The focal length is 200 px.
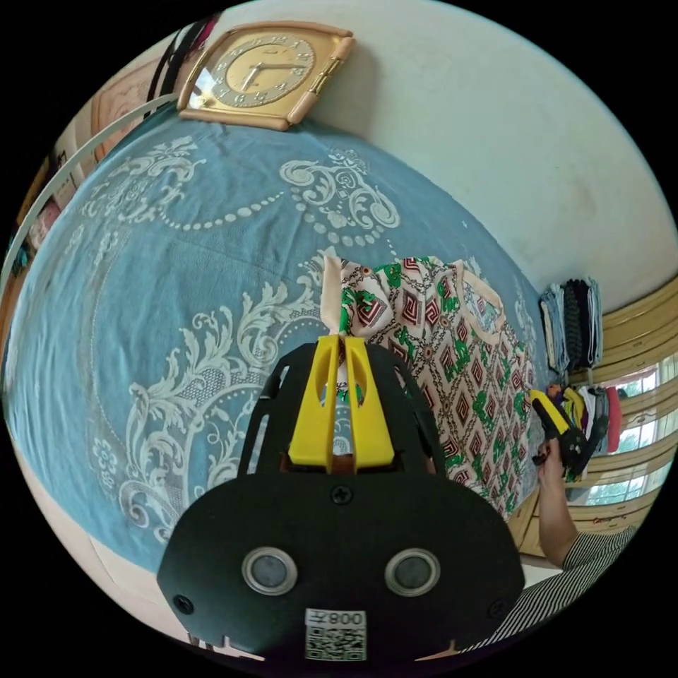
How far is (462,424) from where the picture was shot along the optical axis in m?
0.26

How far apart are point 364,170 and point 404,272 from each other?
0.26m

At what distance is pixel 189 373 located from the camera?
0.14 meters

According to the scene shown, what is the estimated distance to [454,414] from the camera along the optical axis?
251 mm

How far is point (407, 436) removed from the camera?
0.07 metres

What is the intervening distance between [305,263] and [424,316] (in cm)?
16.7

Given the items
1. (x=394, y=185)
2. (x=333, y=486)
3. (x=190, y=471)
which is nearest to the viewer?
(x=333, y=486)

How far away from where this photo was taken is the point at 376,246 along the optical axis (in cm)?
26.6

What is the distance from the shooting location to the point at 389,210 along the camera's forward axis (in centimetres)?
30.2

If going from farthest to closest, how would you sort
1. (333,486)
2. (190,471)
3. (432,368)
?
(432,368)
(190,471)
(333,486)

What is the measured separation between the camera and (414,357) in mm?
235

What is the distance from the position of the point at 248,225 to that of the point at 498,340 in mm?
504

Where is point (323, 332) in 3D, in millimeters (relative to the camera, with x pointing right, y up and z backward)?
(-18, 13, -205)

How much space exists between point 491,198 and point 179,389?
839 mm

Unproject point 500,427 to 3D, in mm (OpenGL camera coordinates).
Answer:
(321, -167, -300)

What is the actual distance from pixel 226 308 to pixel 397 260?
240 mm

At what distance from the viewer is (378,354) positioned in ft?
0.35

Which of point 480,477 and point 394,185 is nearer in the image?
point 480,477

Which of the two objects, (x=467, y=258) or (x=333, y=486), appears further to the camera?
(x=467, y=258)

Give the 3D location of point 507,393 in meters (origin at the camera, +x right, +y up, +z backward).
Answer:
(0.363, -0.106, -0.333)

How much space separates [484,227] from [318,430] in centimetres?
78.4

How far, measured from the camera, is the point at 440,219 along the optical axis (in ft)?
1.21

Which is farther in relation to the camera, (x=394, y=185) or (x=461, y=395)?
(x=394, y=185)
